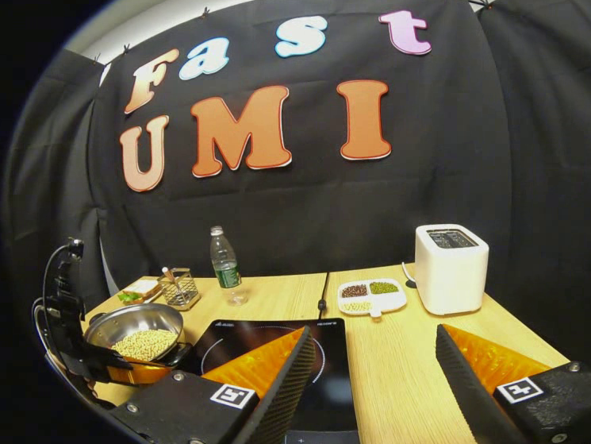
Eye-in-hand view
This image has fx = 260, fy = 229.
[request] Relative to the camera, is the spot at pixel (419, 372) farther off than the spot at pixel (326, 140)? Answer yes or no.
[reply] No
[request] Is the spot at pixel (309, 225) less than 0.38 m from the camera? Answer yes or no.
[reply] No
[request] From this vantage point, how far off is the spot at pixel (329, 177), in m? Roughly is fine.
[reply] 0.78
[request] How far is the spot at pixel (419, 372) to the spot at pixel (326, 140), in m? Roughly is fine.
[reply] 0.73
[request] In the actual world, the spot at pixel (222, 211) is how far from the spot at pixel (255, 62), in m? Roughly is fine.
[reply] 0.62
